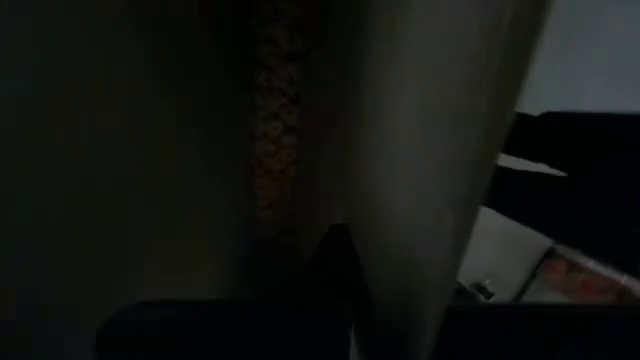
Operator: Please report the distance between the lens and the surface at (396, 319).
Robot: Looks like 0.060 m.
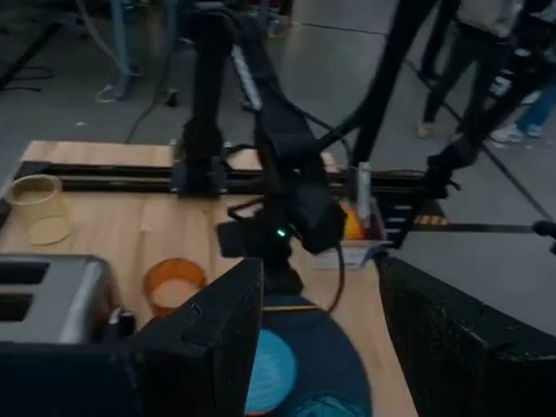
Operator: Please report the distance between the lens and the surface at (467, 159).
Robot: Looks like 0.875 m.
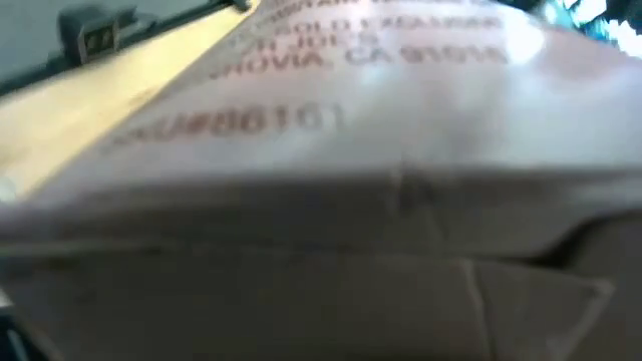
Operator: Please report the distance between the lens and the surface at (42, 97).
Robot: Looks like 0.319 m.
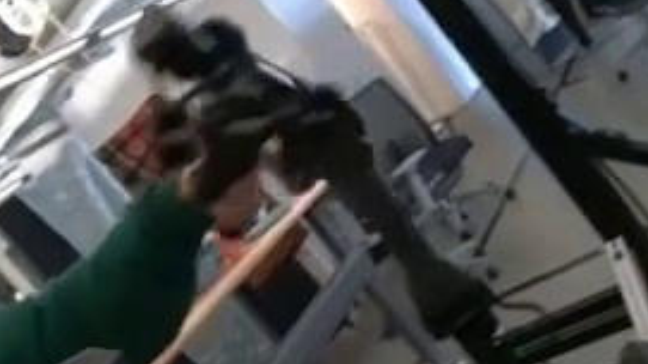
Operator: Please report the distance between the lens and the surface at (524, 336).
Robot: Looks like 0.993 m.
